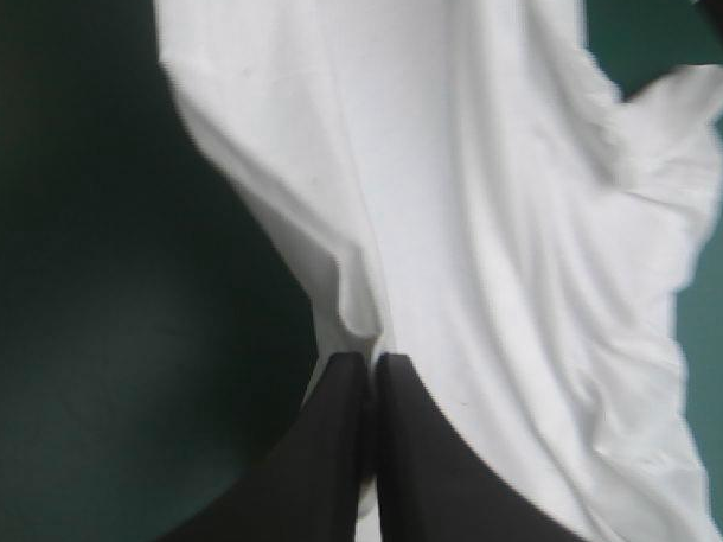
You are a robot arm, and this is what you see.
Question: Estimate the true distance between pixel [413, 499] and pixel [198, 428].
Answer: 10.5 inches

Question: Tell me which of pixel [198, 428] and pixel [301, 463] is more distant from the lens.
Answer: pixel [198, 428]

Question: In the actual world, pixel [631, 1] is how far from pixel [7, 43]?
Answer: 18.5 inches

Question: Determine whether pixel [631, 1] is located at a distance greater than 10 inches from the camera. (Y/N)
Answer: Y

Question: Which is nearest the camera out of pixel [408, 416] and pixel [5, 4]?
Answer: pixel [408, 416]

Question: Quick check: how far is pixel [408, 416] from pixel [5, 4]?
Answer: 13.5 inches

